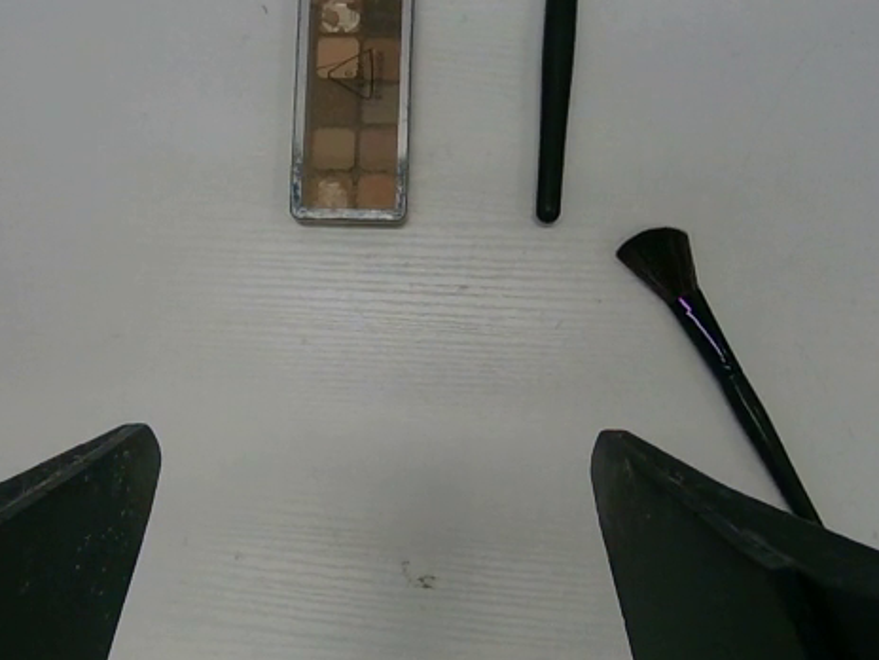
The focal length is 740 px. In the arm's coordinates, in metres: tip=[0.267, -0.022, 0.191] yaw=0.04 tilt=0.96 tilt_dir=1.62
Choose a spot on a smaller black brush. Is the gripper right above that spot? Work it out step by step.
Smaller black brush: pixel (726, 374)
Going straight down, the gripper lands at: (399, 427)
Offset right in the picture ≈ 0.140 m
Offset up in the picture ≈ 0.022 m
Picture right, in the arm's axes = (cos(yaw), sin(yaw)) = (cos(0.04), sin(0.04)) = (0.999, 0.040)
Picture up, in the arm's axes = (-sin(yaw), cos(yaw)) = (-0.040, 0.999)
Move = offset right * picture right + offset up * picture up = 0.140 * (0.999, 0.040) + 0.022 * (-0.040, 0.999) = (0.139, 0.028) m
New position = tip + move = (0.267, -0.022) + (0.139, 0.028) = (0.406, 0.006) m
Length of the move = sqrt(0.139^2 + 0.028^2) = 0.142 m
Lined up (within 0.02 m)? 0.142 >= 0.02, so no
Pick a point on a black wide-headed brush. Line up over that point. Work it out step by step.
Black wide-headed brush: pixel (559, 71)
Going straight down, the gripper lands at: (399, 427)
Offset right in the picture ≈ 0.070 m
Offset up in the picture ≈ 0.154 m
Picture right, in the arm's axes = (cos(yaw), sin(yaw)) = (cos(0.04), sin(0.04)) = (0.999, 0.040)
Picture up, in the arm's axes = (-sin(yaw), cos(yaw)) = (-0.040, 0.999)
Move = offset right * picture right + offset up * picture up = 0.070 * (0.999, 0.040) + 0.154 * (-0.040, 0.999) = (0.064, 0.157) m
New position = tip + move = (0.267, -0.022) + (0.064, 0.157) = (0.331, 0.135) m
Length of the move = sqrt(0.064^2 + 0.157^2) = 0.170 m
Lined up already (within 0.02 m)? 0.170 >= 0.02, so no
